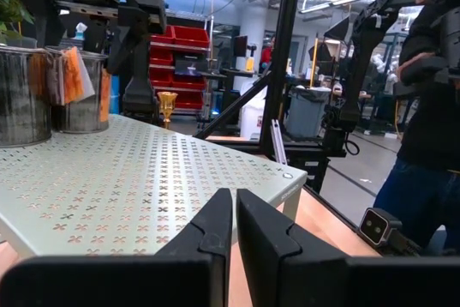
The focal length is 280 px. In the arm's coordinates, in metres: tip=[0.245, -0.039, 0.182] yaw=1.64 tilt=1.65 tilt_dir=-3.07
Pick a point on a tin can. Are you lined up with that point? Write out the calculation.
Tin can: pixel (80, 117)
Going straight down, the gripper lands at: (222, 292)
Offset right in the picture: about -0.159 m
Offset up in the picture: about 0.221 m
Picture right, in the arm's axes = (cos(yaw), sin(yaw)) = (cos(1.64), sin(1.64)) = (-0.069, 0.998)
Picture up, in the arm's axes = (-sin(yaw), cos(yaw)) = (-0.998, -0.069)
Move = offset right * picture right + offset up * picture up = -0.159 * (-0.069, 0.998) + 0.221 * (-0.998, -0.069) = (-0.210, -0.174) m
Goal = tip + move = (0.245, -0.039) + (-0.210, -0.174) = (0.035, -0.213) m
Distance to move = sqrt((-0.210)^2 + (-0.174)^2) = 0.273 m
Lined up (within 0.02 m)? 0.273 >= 0.02, so no
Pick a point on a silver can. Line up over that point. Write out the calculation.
Silver can: pixel (0, 79)
Going straight down, the gripper lands at: (222, 292)
Offset right in the picture: about -0.202 m
Offset up in the picture: about 0.155 m
Picture right, in the arm's axes = (cos(yaw), sin(yaw)) = (cos(1.64), sin(1.64)) = (-0.069, 0.998)
Picture up, in the arm's axes = (-sin(yaw), cos(yaw)) = (-0.998, -0.069)
Move = offset right * picture right + offset up * picture up = -0.202 * (-0.069, 0.998) + 0.155 * (-0.998, -0.069) = (-0.141, -0.212) m
Goal = tip + move = (0.245, -0.039) + (-0.141, -0.212) = (0.104, -0.251) m
Distance to move = sqrt((-0.141)^2 + (-0.212)^2) = 0.255 m
Lined up already (within 0.02 m)? 0.255 >= 0.02, so no
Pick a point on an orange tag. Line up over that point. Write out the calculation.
Orange tag: pixel (105, 82)
Going straight down, the gripper lands at: (222, 292)
Offset right in the picture: about -0.139 m
Offset up in the picture: about 0.243 m
Picture right, in the arm's axes = (cos(yaw), sin(yaw)) = (cos(1.64), sin(1.64)) = (-0.069, 0.998)
Picture up, in the arm's axes = (-sin(yaw), cos(yaw)) = (-0.998, -0.069)
Move = offset right * picture right + offset up * picture up = -0.139 * (-0.069, 0.998) + 0.243 * (-0.998, -0.069) = (-0.233, -0.155) m
Goal = tip + move = (0.245, -0.039) + (-0.233, -0.155) = (0.012, -0.194) m
Distance to move = sqrt((-0.233)^2 + (-0.155)^2) = 0.280 m
Lined up already (within 0.02 m)? 0.280 >= 0.02, so no
